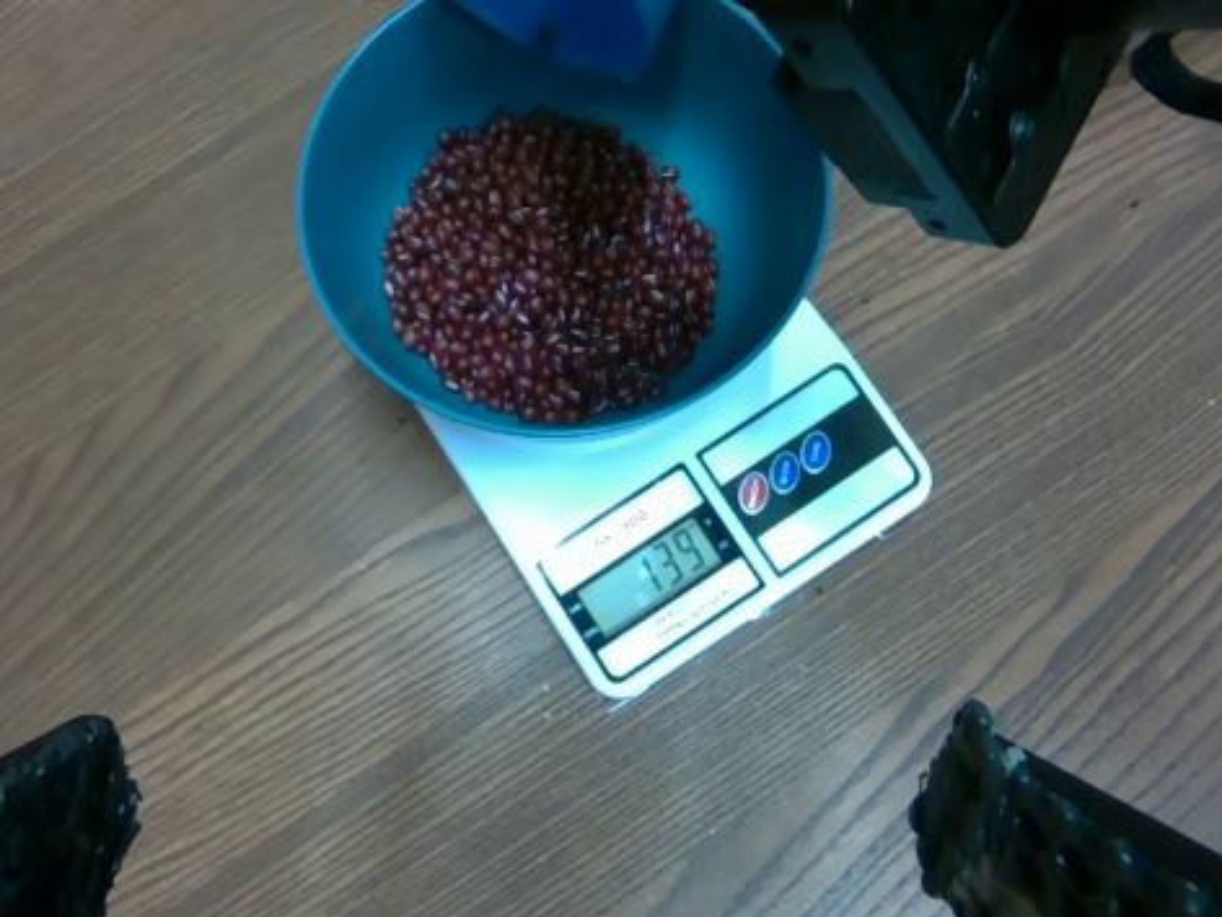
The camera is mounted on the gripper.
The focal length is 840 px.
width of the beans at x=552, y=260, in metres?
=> Roughly 0.121 m.
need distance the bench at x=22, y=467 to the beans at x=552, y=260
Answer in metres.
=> Roughly 0.249 m.
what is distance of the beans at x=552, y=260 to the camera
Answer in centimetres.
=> Roughly 30.4 cm.
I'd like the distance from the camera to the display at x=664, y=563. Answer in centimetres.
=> Roughly 31.6 cm.
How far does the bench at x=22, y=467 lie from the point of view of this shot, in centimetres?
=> Roughly 36.3 cm.
